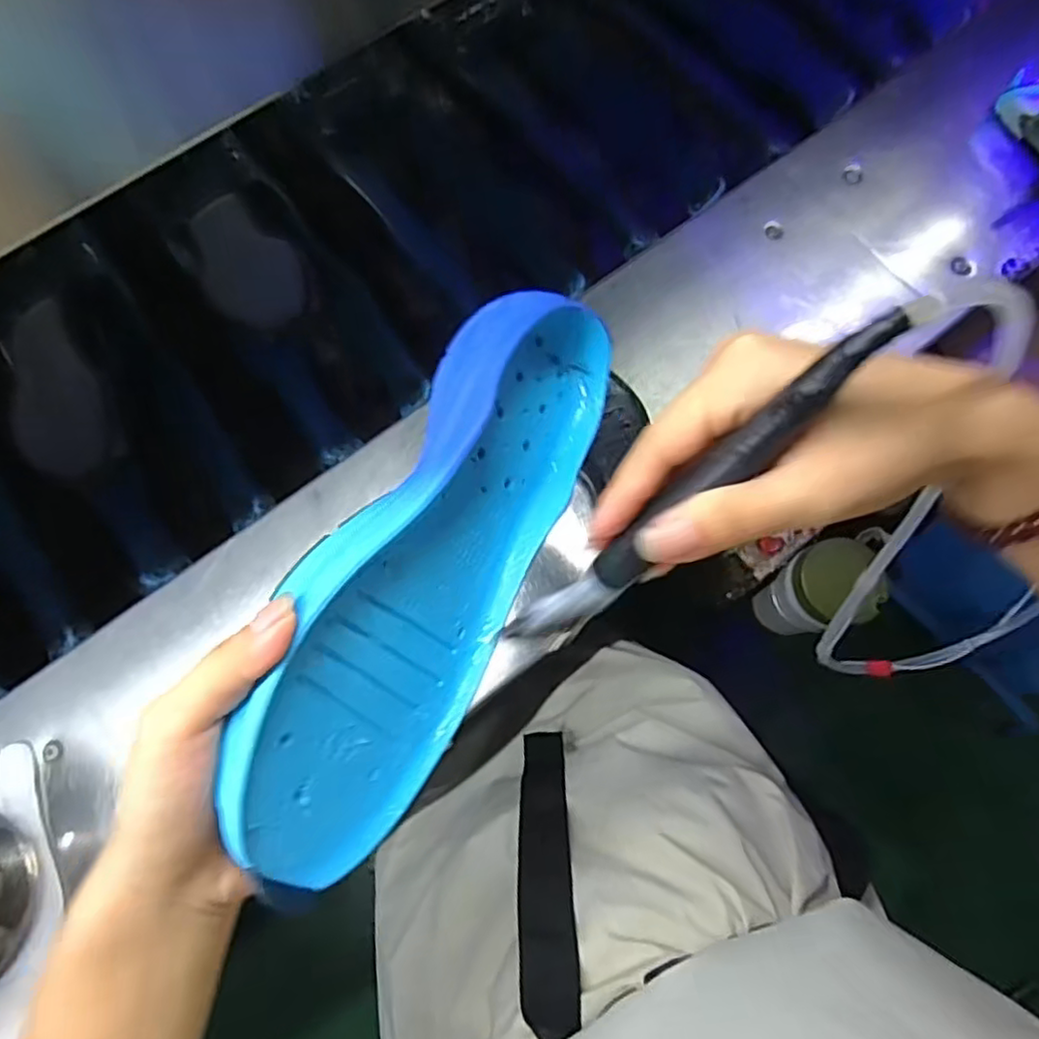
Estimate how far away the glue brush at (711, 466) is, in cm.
21.6
